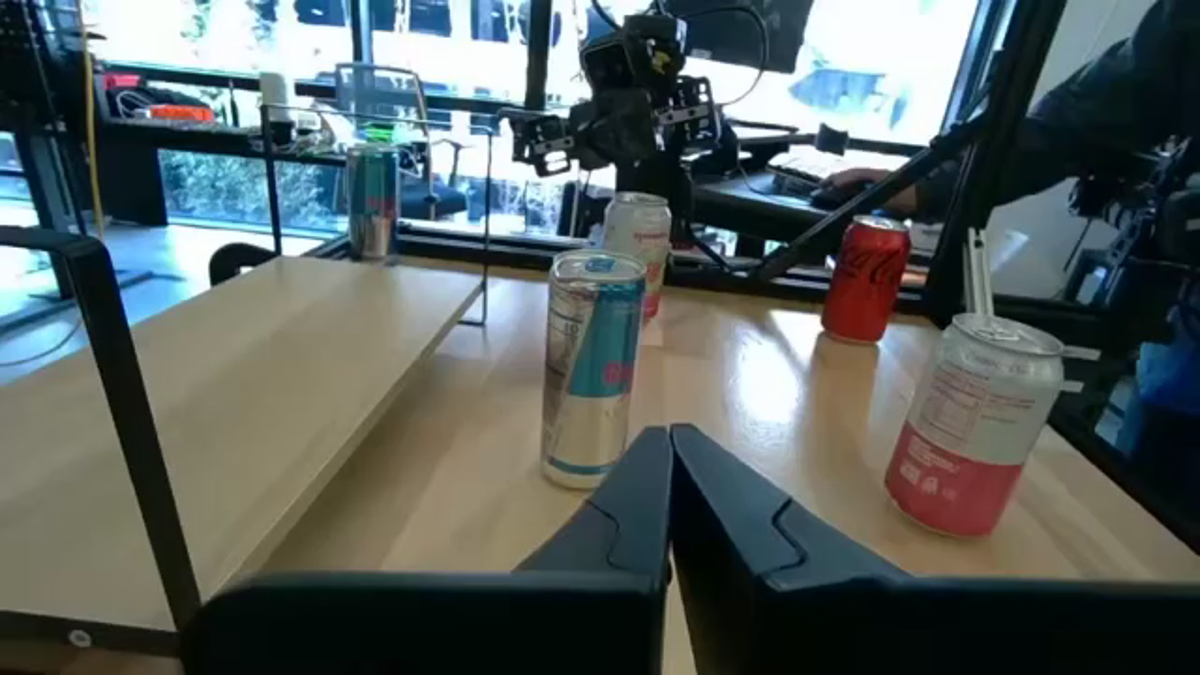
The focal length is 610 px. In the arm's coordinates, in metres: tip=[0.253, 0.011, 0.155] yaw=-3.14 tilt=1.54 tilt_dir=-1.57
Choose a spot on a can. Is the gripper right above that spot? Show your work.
Can: at (989, 385)
Going straight down, the gripper lands: below the picture
Offset right in the picture ~ 0.198 m
Offset up in the picture ~ 0.192 m
Picture right, in the arm's axes = (cos(yaw), sin(yaw)) = (cos(-3.14), sin(-3.14)) = (-1.000, -0.002)
Picture up, in the arm's axes = (-sin(yaw), cos(yaw)) = (0.002, -1.000)
Move = offset right * picture right + offset up * picture up = 0.198 * (-1.000, -0.002) + 0.192 * (0.002, -1.000) = (-0.198, -0.192) m
Target = tip + move = (0.253, 0.011) + (-0.198, -0.192) = (0.055, -0.181) m
Length of the move = sqrt((-0.198)**2 + (-0.192)**2) = 0.276 m
Lined up (within 0.02 m)? 0.276 >= 0.02, so no
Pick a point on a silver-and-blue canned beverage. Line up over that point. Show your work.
Silver-and-blue canned beverage: at (597, 278)
Going straight down, the gripper lands: below the picture
Offset right in the picture ~ -0.012 m
Offset up in the picture ~ 0.209 m
Picture right, in the arm's axes = (cos(yaw), sin(yaw)) = (cos(-3.14), sin(-3.14)) = (-1.000, -0.002)
Picture up, in the arm's axes = (-sin(yaw), cos(yaw)) = (0.002, -1.000)
Move = offset right * picture right + offset up * picture up = -0.012 * (-1.000, -0.002) + 0.209 * (0.002, -1.000) = (0.012, -0.209) m
Target = tip + move = (0.253, 0.011) + (0.012, -0.209) = (0.265, -0.198) m
Length of the move = sqrt(0.012**2 + (-0.209)**2) = 0.209 m
Already lined up (within 0.02 m)? 0.209 >= 0.02, so no
